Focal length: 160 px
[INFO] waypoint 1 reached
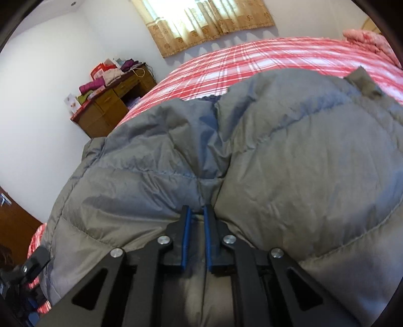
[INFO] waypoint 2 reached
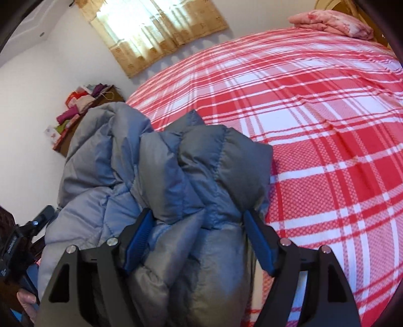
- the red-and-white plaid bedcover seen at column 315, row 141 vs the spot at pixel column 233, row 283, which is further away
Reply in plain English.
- The red-and-white plaid bedcover seen at column 315, row 141 is the farther one.
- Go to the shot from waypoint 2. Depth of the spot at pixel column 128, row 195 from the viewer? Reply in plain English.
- The camera is 13.4 centimeters from the spot at pixel column 128, row 195.
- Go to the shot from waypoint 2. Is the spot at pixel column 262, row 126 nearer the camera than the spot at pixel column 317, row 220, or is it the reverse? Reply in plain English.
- Going with the spot at pixel column 317, row 220.
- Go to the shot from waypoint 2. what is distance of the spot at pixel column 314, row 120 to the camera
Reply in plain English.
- Somewhere near 14.1 centimeters.
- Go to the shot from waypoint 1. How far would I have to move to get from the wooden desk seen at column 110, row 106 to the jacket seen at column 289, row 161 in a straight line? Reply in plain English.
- It comes to 162.5 centimeters.
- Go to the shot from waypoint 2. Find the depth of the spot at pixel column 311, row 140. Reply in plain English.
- I'd say 12.9 centimeters.
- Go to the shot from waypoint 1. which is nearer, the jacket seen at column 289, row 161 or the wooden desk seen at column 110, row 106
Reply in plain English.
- Looks like the jacket.
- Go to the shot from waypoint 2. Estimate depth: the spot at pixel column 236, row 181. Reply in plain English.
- Around 10.9 centimeters.
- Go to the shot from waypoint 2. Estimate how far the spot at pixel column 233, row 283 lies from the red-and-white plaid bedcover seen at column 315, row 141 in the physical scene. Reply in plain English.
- That's roughly 15.3 centimeters.
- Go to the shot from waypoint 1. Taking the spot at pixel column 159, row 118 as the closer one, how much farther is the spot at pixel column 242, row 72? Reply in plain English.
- Around 15.6 centimeters, I think.
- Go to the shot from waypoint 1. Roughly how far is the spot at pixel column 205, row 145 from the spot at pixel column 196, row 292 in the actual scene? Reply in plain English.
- I'd say 11.4 centimeters.
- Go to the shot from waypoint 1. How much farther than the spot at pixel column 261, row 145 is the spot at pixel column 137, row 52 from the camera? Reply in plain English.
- That's about 144.7 centimeters.
